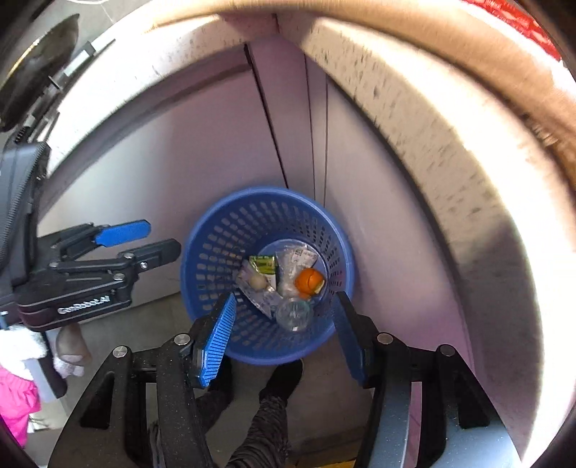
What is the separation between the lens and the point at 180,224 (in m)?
0.34

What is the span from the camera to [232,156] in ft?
0.82

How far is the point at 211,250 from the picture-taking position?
36.3cm

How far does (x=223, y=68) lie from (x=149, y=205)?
0.676ft

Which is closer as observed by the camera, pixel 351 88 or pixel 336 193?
pixel 351 88

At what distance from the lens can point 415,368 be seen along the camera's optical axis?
0.06 meters

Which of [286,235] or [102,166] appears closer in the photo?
[102,166]

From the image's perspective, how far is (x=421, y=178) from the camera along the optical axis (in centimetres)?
6.9

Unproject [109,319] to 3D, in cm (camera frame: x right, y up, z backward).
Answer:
(-102.7, -46.5, -92.0)

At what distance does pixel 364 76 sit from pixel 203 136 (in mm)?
184

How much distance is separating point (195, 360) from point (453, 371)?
9.2cm

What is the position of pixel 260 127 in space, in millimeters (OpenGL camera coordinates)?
(-28, 124, -225)

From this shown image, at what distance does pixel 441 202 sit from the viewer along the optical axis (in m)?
0.06

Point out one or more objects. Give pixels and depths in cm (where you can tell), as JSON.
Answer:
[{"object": "blue perforated basket", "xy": [220, 248], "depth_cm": 38.2}, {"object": "pale round ball", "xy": [257, 283], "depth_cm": 45.6}, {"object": "speckled stone countertop", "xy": [468, 162], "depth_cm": 4.3}, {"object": "orange peel", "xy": [309, 281], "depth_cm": 46.2}, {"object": "green wrapper", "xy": [265, 265], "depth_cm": 47.0}, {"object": "clear plastic bottle", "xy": [293, 315]}]

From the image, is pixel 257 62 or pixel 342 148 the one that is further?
pixel 342 148

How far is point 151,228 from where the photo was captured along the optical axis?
0.31 m

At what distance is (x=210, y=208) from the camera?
0.31 meters

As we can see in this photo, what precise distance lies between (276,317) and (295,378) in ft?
1.56
